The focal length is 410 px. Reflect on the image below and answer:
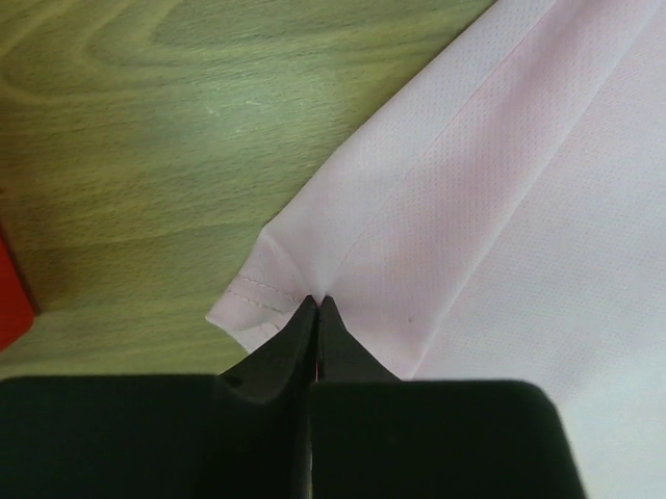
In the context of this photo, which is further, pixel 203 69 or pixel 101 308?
pixel 101 308

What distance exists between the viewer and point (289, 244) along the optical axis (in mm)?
152

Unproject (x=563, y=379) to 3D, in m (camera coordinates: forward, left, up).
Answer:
(0.165, -0.093, -0.051)

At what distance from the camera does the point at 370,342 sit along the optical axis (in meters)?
0.164

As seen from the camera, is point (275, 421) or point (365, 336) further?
point (365, 336)

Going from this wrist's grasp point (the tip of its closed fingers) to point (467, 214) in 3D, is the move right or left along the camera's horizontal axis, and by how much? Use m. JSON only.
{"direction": "right", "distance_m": 0.053}

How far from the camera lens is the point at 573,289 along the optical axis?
150 millimetres

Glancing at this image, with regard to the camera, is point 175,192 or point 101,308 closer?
point 175,192

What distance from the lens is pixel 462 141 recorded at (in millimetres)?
134

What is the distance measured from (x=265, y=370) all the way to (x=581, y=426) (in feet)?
0.524

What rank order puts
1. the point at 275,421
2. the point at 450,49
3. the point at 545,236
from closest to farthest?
the point at 275,421, the point at 450,49, the point at 545,236

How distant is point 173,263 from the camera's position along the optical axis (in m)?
0.160

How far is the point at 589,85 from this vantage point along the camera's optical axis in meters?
0.125

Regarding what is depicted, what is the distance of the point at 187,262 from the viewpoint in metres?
0.159

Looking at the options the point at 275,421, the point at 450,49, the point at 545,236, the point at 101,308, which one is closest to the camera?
the point at 275,421

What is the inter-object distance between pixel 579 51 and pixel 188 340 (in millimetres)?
175

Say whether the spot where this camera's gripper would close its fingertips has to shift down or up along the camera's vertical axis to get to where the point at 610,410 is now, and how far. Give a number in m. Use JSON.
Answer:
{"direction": "down", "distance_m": 0.047}

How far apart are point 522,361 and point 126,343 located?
16.7 centimetres

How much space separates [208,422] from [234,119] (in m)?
0.121

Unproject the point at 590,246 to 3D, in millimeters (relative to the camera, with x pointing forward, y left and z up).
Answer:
(144, -91, 3)

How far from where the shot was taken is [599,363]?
160 millimetres

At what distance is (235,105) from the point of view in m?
0.136

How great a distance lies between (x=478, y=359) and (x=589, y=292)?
0.048 m

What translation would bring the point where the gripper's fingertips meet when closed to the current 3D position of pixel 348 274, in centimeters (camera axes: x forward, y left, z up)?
(0.5, -1.1, 1.1)

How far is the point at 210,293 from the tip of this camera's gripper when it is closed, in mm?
46

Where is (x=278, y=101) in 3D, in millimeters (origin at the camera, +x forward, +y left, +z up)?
(134, 19, 50)

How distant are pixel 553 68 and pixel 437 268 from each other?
74 millimetres
